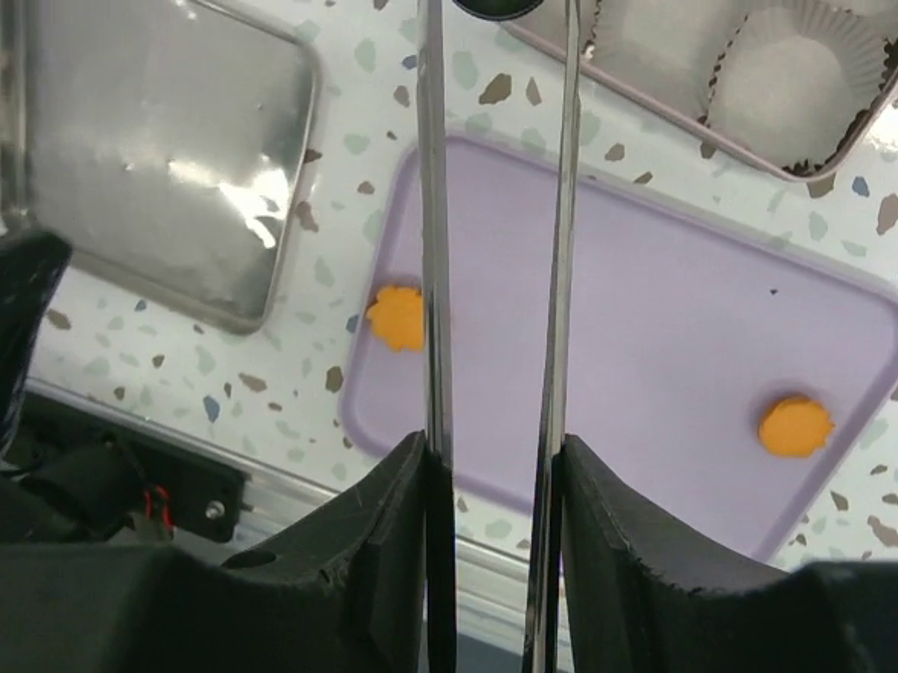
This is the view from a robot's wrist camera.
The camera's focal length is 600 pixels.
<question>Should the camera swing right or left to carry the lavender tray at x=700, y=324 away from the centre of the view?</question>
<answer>left</answer>
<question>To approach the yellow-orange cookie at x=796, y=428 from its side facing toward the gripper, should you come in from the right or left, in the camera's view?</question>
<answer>left</answer>
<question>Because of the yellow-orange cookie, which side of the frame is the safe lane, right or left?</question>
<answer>left</answer>
